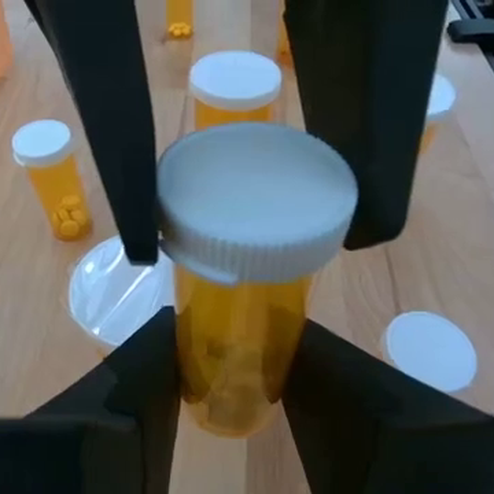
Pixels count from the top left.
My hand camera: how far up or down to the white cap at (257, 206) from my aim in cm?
The white cap at (257, 206) is 4.2 cm up.
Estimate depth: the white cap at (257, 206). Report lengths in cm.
Maybe 5.3 cm.
